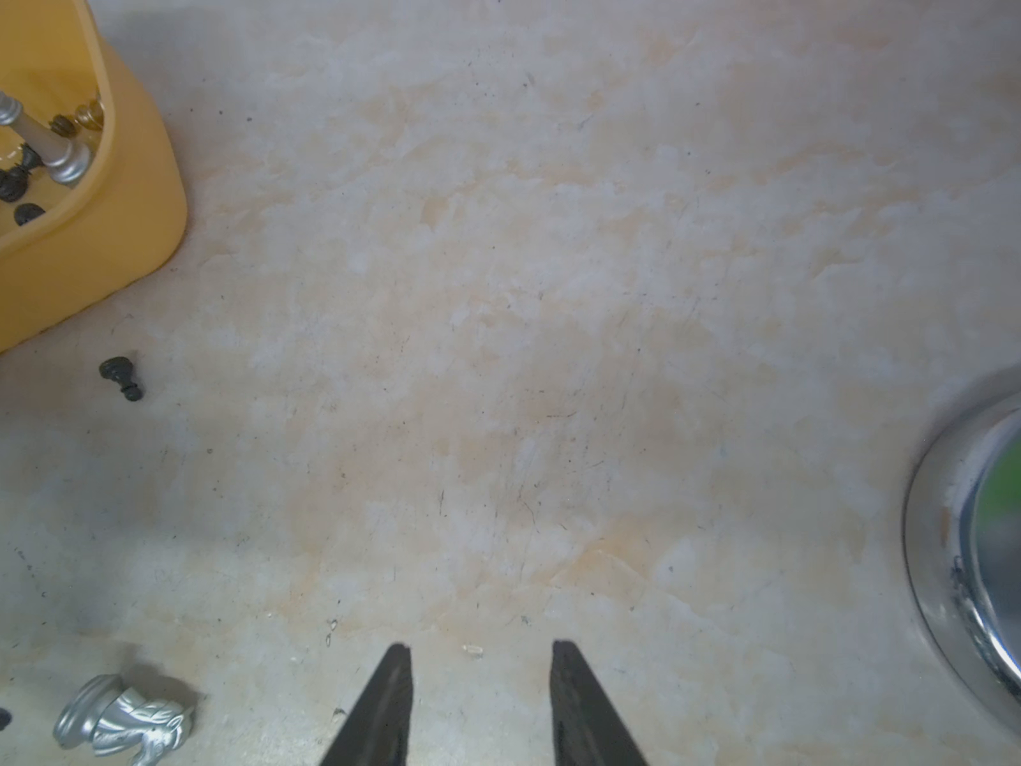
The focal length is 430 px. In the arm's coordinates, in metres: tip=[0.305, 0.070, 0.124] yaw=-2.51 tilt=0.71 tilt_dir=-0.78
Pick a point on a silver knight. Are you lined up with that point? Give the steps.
Silver knight: pixel (122, 720)
Where the gripper would land if lowered vertically: (517, 572)
Gap right in the picture: about -0.182 m
Gap up in the picture: about -0.061 m
Picture right, in the arm's axes = (cos(yaw), sin(yaw)) = (cos(-2.51), sin(-2.51)) = (-0.807, -0.590)
Picture up, in the arm's axes = (-sin(yaw), cos(yaw)) = (0.590, -0.807)
Move = gap right * picture right + gap up * picture up = -0.182 * (-0.807, -0.590) + (-0.061) * (0.590, -0.807) = (0.111, 0.157) m
New position = tip + move = (0.305, 0.070) + (0.111, 0.157) = (0.416, 0.227) m
Distance to move = sqrt(0.111^2 + 0.157^2) = 0.192 m
Lined up (within 0.02 m)? 0.192 >= 0.02, so no
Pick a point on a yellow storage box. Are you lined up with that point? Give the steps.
Yellow storage box: pixel (44, 278)
Where the gripper would land if lowered vertically: (517, 572)
Gap right in the picture: about -0.252 m
Gap up in the picture: about 0.140 m
Picture right, in the arm's axes = (cos(yaw), sin(yaw)) = (cos(-2.51), sin(-2.51)) = (-0.807, -0.590)
Picture up, in the arm's axes = (-sin(yaw), cos(yaw)) = (0.590, -0.807)
Move = gap right * picture right + gap up * picture up = -0.252 * (-0.807, -0.590) + 0.140 * (0.590, -0.807) = (0.286, 0.036) m
New position = tip + move = (0.305, 0.070) + (0.286, 0.036) = (0.591, 0.106) m
Distance to move = sqrt(0.286^2 + 0.036^2) = 0.288 m
Lined up (within 0.02 m)? 0.288 >= 0.02, so no
